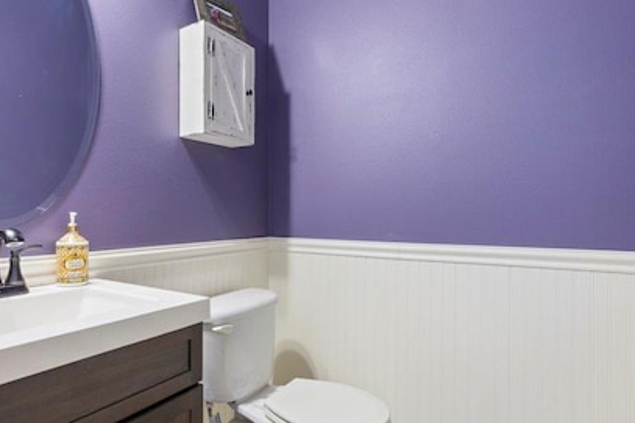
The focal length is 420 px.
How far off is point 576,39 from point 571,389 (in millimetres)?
1166

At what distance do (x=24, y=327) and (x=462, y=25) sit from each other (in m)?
1.76

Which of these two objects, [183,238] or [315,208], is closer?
[183,238]

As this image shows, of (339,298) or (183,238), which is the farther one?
(339,298)

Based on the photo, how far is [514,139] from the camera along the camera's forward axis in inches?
64.4

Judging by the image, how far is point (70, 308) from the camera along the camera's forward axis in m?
1.02

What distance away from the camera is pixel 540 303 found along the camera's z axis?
1602mm

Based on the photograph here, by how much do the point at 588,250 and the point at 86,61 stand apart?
1.72 m

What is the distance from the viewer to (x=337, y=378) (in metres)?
1.92

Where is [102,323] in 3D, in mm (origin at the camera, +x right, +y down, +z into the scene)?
(-393, 204, 720)

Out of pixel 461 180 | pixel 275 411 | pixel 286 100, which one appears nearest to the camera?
pixel 275 411

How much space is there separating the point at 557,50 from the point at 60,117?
1637mm

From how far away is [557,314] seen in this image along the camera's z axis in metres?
1.58

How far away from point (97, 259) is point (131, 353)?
0.53m

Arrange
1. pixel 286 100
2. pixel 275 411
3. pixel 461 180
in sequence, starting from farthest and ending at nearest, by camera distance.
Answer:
pixel 286 100 → pixel 461 180 → pixel 275 411

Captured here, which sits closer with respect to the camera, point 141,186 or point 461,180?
point 141,186

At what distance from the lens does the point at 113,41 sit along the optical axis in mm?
1290

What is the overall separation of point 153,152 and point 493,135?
123 cm

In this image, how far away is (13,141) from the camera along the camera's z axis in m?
1.03

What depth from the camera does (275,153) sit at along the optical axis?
6.76 feet

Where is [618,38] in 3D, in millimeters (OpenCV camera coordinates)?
(938, -554, 1510)

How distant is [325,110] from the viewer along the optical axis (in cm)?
194

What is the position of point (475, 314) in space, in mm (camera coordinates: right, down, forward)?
(565, 381, 1689)
